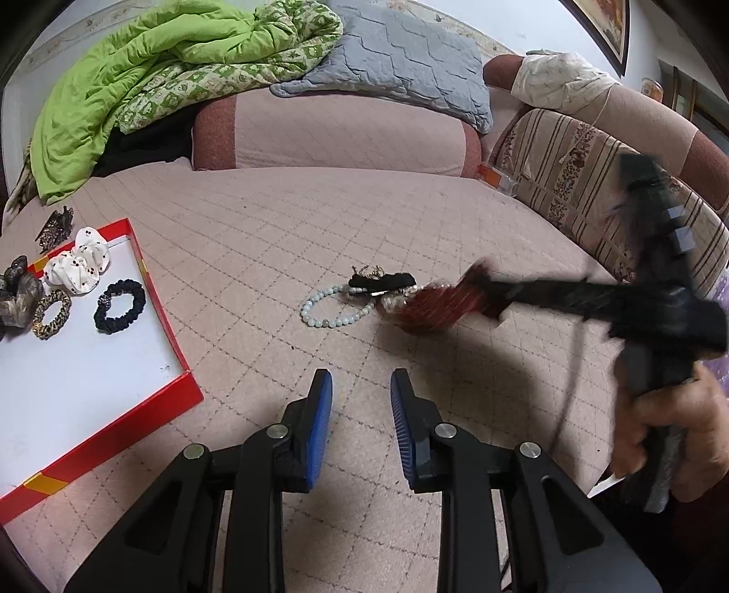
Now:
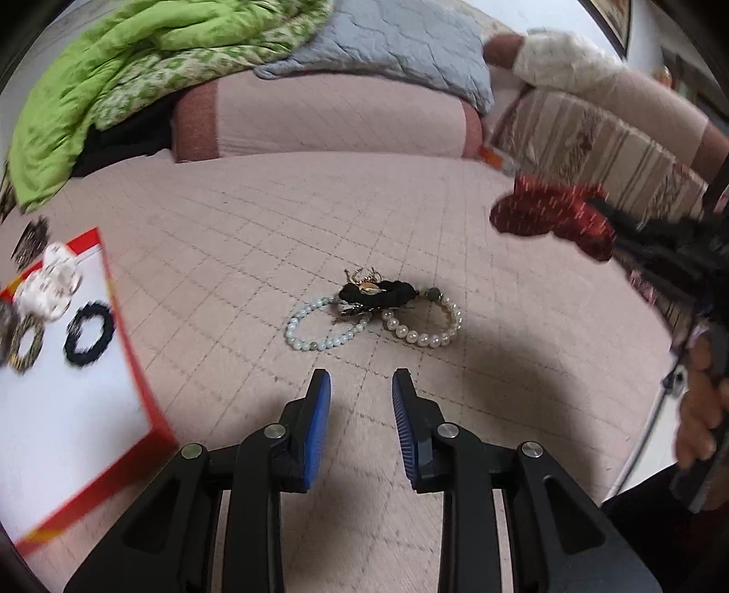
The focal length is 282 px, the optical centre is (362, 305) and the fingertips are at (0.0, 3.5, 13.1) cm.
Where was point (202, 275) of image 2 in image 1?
[225, 264]
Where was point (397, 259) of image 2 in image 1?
[398, 260]
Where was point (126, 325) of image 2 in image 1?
[159, 298]
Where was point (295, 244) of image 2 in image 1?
[309, 244]
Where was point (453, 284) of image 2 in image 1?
[448, 283]
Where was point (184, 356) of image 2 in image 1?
[210, 328]
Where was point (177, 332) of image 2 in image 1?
[204, 308]
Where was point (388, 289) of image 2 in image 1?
[392, 277]
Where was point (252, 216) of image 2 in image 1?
[269, 219]
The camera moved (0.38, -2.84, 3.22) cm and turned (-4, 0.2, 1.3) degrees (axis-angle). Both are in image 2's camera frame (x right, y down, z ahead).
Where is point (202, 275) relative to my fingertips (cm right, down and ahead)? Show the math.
Same point in image 1: (225, 264)
Lens distortion: large, but it has little effect on this depth
With the camera's turn undone = (225, 264) rotated by (4, -0.2, -1.3) degrees = (221, 247)
Disparity in y = 247 - 275 = -28 px
Pixels from centre = 247 - 305 = -58 px
Depth = (focal length × move down - pixels from centre × move ahead) / disparity = (282 × (-2.84) - (-58) × 3.22) / (-28) = (-800.88 - (-186.76)) / (-28) = -614.12 / (-28) = 21.9 cm
Right of the camera ≈ -14.2 cm
Down from the camera ≈ -2.7 cm
From the fingertips = (right, down, depth) - fingertips = (-14.2, -2.7, 21.9) - (0.0, 3.5, 13.1) = (-14.2, -6.2, 8.8) cm
Between the fingers? no
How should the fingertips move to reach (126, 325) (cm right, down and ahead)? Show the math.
Same point in image 1: (159, 298)
Lens distortion: too large to triangulate
Depth ≈ 16.4 cm
Right of the camera ≈ -18.7 cm
Down from the camera ≈ 1.6 cm
From the fingertips = (right, down, depth) - fingertips = (-18.7, 1.6, 16.4) - (0.0, 3.5, 13.1) = (-18.7, -1.9, 3.3) cm
Between the fingers? no
